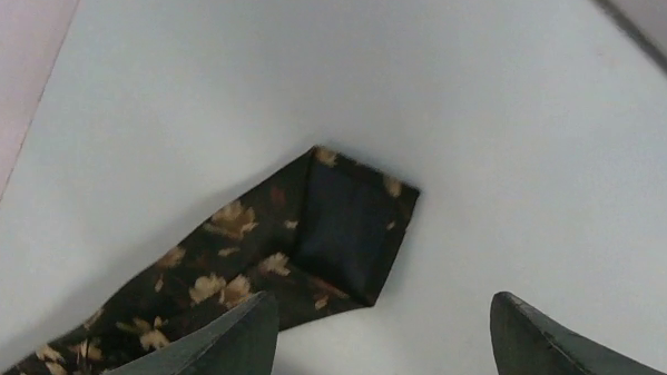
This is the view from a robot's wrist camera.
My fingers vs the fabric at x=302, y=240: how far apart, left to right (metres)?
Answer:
left by 0.040 m
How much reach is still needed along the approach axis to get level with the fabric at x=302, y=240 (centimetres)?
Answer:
roughly 7.2 cm
